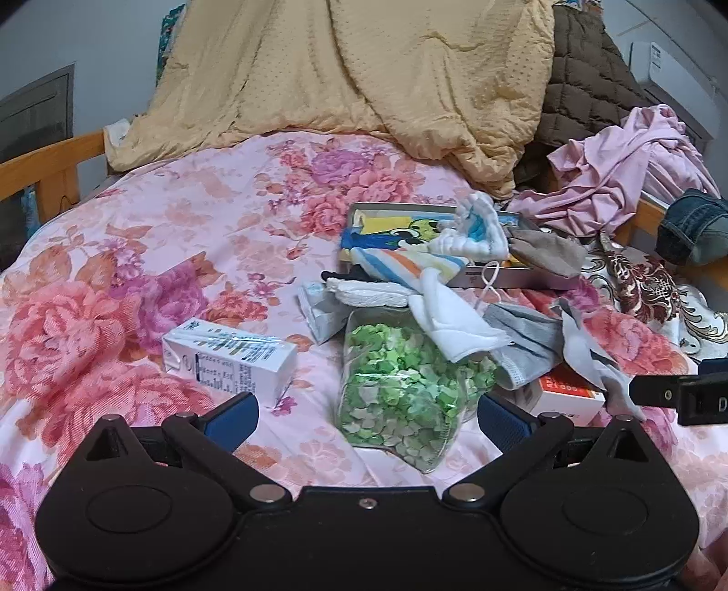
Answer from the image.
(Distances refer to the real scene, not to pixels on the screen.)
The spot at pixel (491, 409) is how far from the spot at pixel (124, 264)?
Roughly 14.3 in.
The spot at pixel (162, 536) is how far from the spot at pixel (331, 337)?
Roughly 12.0 in.
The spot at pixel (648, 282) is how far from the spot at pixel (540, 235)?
Roughly 7.3 in.
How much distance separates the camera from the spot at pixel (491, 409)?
Estimated at 4.9 in.
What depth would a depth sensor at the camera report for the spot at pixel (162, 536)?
Looks like 1.6 in.
